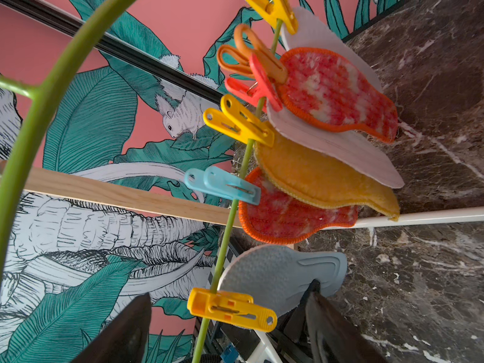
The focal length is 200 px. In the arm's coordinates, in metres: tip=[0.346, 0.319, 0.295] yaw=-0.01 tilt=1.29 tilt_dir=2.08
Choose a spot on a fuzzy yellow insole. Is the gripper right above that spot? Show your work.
Fuzzy yellow insole: pixel (307, 173)
Where the gripper would land: (455, 312)
Gap right in the image ≈ 0.003 m
Gap up in the image ≈ 0.092 m
Image right, in the arm's axes = (cos(yaw), sin(yaw)) = (cos(-0.01), sin(-0.01)) = (1.000, -0.010)
Image up, in the arm's axes = (-sin(yaw), cos(yaw)) = (0.010, 1.000)
Move = gap right × image right + gap up × image up = 0.003 × (1.000, -0.010) + 0.092 × (0.010, 1.000) = (0.004, 0.092) m
New position = tip + move = (0.346, 0.319) + (0.004, 0.092) = (0.350, 0.411) m
Distance to move = √(0.004² + 0.092²) = 0.092 m
Lined up (within 0.02 m)? 0.092 ≥ 0.02, so no
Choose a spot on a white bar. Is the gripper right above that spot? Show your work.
White bar: pixel (373, 223)
Where the gripper would land: (455, 312)
Gap right in the image ≈ -0.035 m
Gap up in the image ≈ 0.100 m
Image right, in the arm's axes = (cos(yaw), sin(yaw)) = (cos(-0.01), sin(-0.01)) = (1.000, -0.010)
Image up, in the arm's axes = (-sin(yaw), cos(yaw)) = (0.010, 1.000)
Move = gap right × image right + gap up × image up = -0.035 × (1.000, -0.010) + 0.100 × (0.010, 1.000) = (-0.034, 0.100) m
New position = tip + move = (0.346, 0.319) + (-0.034, 0.100) = (0.312, 0.419) m
Distance to move = √((-0.034)² + 0.100²) = 0.106 m
Lined up (within 0.02 m)? 0.106 ≥ 0.02, so no
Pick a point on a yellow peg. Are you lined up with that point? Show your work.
Yellow peg: pixel (230, 308)
Where the gripper would land: (455, 312)
Gap right in the image ≈ -0.028 m
Gap up in the image ≈ 0.000 m
Image right, in the arm's axes = (cos(yaw), sin(yaw)) = (cos(-0.01), sin(-0.01)) = (1.000, -0.010)
Image up, in the arm's axes = (-sin(yaw), cos(yaw)) = (0.010, 1.000)
Move = gap right × image right + gap up × image up = -0.028 × (1.000, -0.010) + 0.000 × (0.010, 1.000) = (-0.028, 0.000) m
New position = tip + move = (0.346, 0.319) + (-0.028, 0.000) = (0.318, 0.319) m
Distance to move = √((-0.028)² + 0.000²) = 0.028 m
Lined up (within 0.02 m)? 0.028 ≥ 0.02, so no
